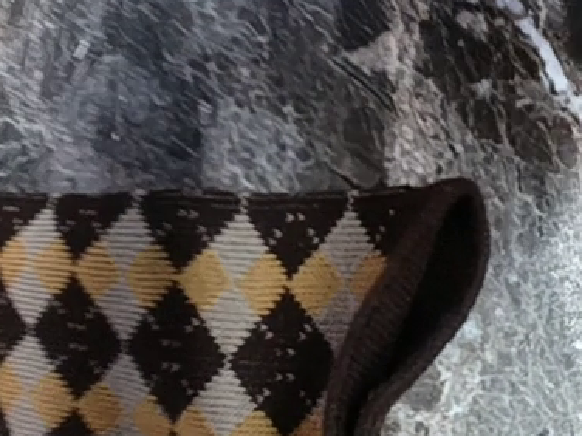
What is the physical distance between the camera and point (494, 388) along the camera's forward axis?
11.8cm

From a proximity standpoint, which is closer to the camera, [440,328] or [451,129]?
[440,328]

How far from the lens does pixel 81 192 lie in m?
0.146

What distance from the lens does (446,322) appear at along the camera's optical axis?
10.3cm

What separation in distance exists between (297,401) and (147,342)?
0.132 feet

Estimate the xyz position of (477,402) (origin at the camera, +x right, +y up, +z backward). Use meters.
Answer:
(0.044, -0.046, -0.118)

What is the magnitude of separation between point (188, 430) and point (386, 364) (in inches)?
2.23

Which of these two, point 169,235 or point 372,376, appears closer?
point 372,376

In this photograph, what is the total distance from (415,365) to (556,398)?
4.6 cm

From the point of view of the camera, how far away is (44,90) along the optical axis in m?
0.154

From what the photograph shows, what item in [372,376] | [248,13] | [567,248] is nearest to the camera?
[372,376]

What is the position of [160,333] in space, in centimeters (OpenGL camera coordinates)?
(-3.3, -2.9, -12.9)

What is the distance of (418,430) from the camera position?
0.119 metres

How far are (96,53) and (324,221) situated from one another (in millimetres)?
90

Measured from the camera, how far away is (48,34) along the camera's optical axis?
0.158 meters

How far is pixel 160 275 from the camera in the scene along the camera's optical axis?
130 mm

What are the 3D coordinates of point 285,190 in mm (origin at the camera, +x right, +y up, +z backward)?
(-1, 7, -135)

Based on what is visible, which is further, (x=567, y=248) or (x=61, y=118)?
(x=61, y=118)

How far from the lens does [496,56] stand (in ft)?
0.431

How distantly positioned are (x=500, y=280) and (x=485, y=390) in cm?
2.7

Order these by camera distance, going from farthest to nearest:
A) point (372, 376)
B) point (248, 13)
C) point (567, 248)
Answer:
point (248, 13) → point (567, 248) → point (372, 376)

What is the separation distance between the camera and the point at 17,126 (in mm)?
154
